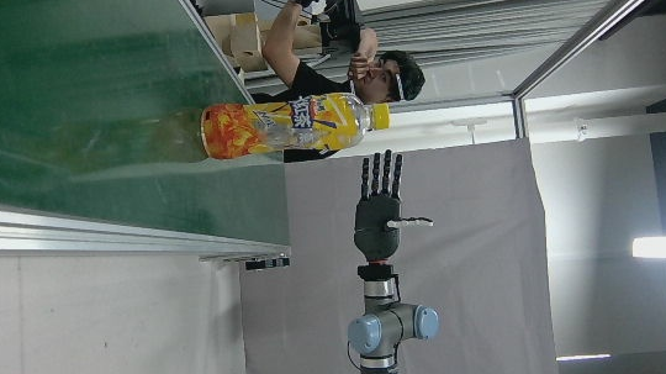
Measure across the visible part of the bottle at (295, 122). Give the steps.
Actual span ~ 5.9 cm
Edges: (293, 102), (298, 148)
Apparent span = sqrt((298 - 293)**2 + (148 - 102)**2) = 46 px
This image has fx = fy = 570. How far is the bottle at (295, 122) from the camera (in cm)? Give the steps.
Depth = focal length * actual span / apparent span = 570 * 5.9 / 46 = 73.1 cm
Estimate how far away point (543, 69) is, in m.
1.496
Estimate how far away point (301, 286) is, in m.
1.752
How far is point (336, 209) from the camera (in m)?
1.762
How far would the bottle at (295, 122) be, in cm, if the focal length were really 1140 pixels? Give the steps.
Depth = focal length * actual span / apparent span = 1140 * 5.9 / 46 = 146.2 cm
